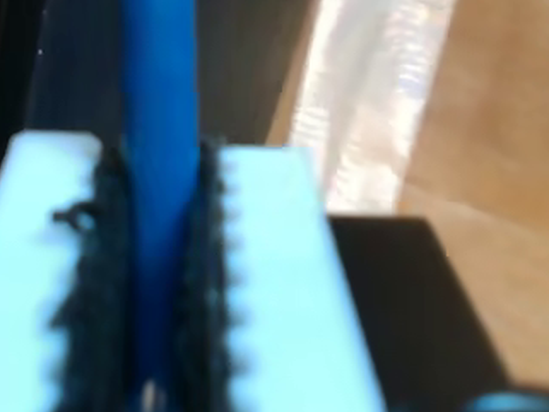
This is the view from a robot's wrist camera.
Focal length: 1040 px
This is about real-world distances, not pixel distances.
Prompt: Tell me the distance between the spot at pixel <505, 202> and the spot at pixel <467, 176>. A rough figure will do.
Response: 19 millimeters.

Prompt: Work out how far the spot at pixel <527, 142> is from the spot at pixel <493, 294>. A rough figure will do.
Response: 71 millimeters.

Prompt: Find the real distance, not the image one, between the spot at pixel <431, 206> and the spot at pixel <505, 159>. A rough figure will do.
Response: 37 millimeters.

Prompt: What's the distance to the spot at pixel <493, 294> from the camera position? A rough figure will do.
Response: 463 millimeters.

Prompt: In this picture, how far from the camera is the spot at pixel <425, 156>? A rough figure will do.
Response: 446 millimeters.

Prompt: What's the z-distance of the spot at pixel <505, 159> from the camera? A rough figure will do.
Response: 439 millimeters.

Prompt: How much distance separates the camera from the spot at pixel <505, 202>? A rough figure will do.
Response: 446 millimeters.

